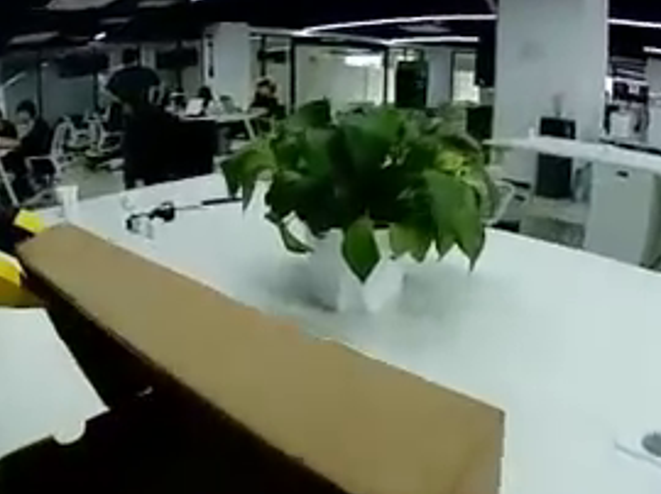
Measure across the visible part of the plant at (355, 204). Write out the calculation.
True span ≈ 18.8 cm
Edge pixels: (349, 266), (366, 110)
Apparent span = √((366 - 349)² + (266 - 110)²) = 157 px
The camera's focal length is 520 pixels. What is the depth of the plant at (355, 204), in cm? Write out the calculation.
Depth = focal length × true span / apparent span = 520 × 18.8 / 157 = 62.3 cm
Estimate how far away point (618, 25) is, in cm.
523.2
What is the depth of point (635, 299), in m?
0.784
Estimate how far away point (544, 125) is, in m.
4.878
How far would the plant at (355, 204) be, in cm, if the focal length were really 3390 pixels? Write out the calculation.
Depth = focal length × true span / apparent span = 3390 × 18.8 / 157 = 405.9 cm
